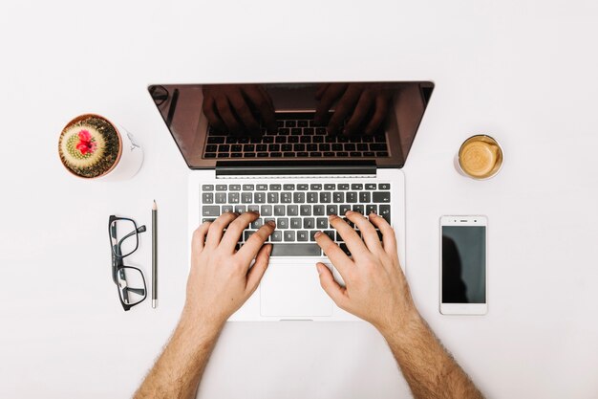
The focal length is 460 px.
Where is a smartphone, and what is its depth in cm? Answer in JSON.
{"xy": [463, 265], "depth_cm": 67.8}
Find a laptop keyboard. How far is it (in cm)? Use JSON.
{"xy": [296, 210], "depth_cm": 67.3}
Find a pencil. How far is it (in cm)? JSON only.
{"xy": [154, 255], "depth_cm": 68.2}
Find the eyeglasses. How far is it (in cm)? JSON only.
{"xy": [119, 269], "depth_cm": 68.2}
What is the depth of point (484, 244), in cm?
67.6
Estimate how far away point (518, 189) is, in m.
0.683
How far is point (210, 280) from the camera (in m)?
0.662
